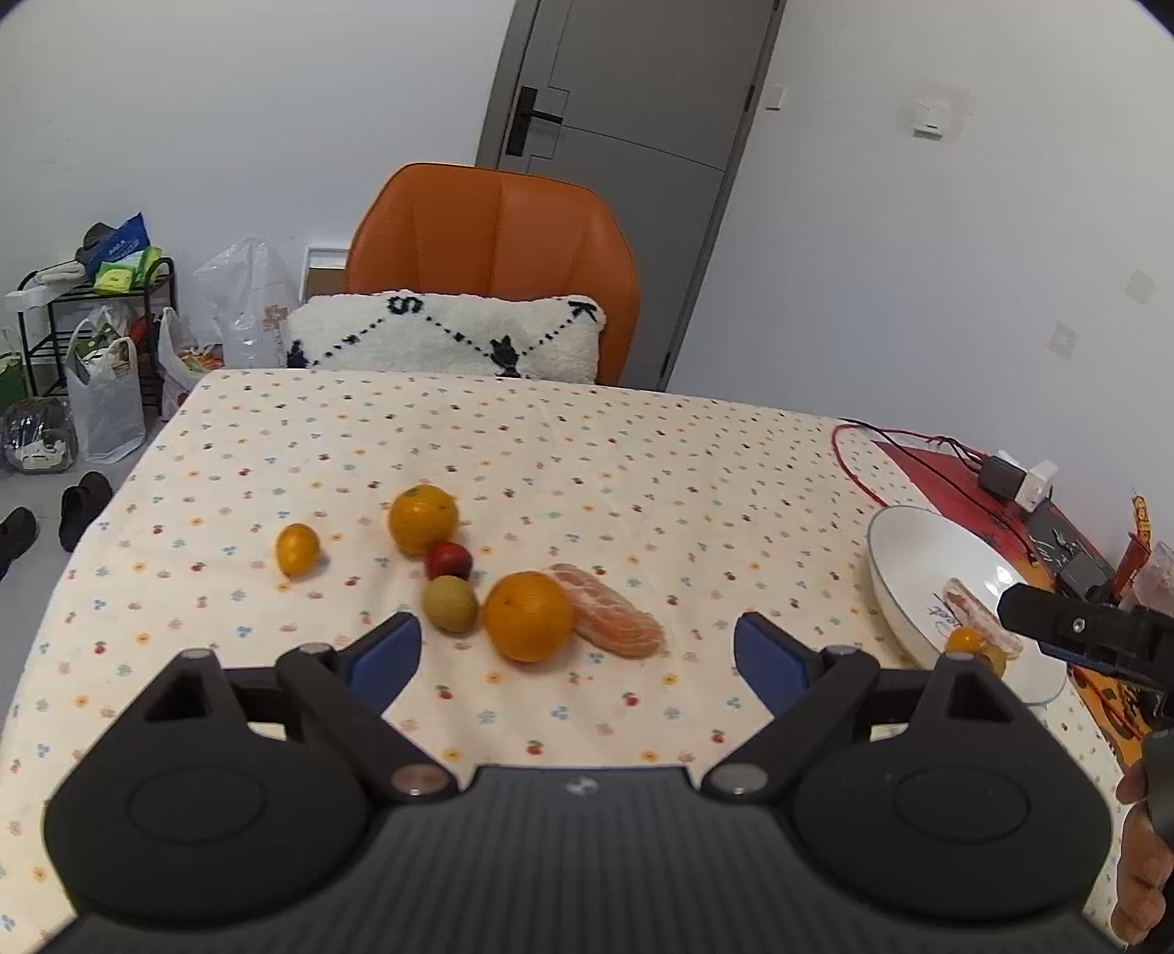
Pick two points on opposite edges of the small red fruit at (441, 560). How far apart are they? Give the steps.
Actual span ≈ 2.5 cm
Edges: (424, 560), (472, 561)
Span in the image = √((472 - 424)² + (561 - 560)²) = 48 px
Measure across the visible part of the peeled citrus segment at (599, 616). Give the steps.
Actual span ≈ 2.9 cm
Edges: (583, 639), (617, 592)
Span in the image = √((617 - 583)² + (639 - 592)²) = 58 px
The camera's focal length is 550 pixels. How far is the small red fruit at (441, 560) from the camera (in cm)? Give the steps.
Distance = focal length · actual span / span in the image = 550 · 2.5 / 48 = 28.6 cm
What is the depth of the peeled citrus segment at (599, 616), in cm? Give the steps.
Distance = focal length · actual span / span in the image = 550 · 2.9 / 58 = 27.5 cm
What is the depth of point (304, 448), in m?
0.340
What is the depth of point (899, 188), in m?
1.013
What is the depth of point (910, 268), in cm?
102.0
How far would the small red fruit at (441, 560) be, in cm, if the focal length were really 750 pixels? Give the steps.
Distance = focal length · actual span / span in the image = 750 · 2.5 / 48 = 39.1 cm
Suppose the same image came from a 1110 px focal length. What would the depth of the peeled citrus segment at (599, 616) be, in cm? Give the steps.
Distance = focal length · actual span / span in the image = 1110 · 2.9 / 58 = 55.5 cm
